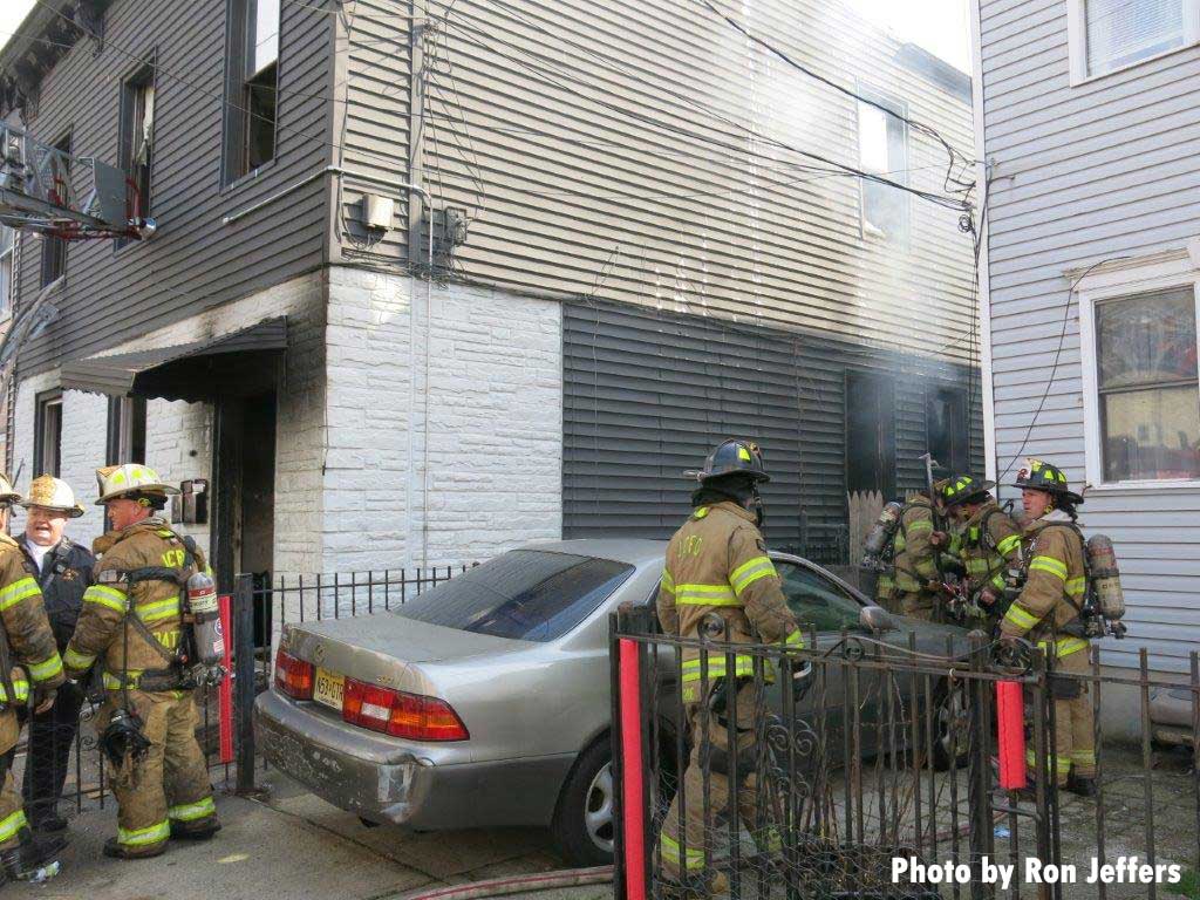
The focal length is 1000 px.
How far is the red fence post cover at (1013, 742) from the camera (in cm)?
255.1
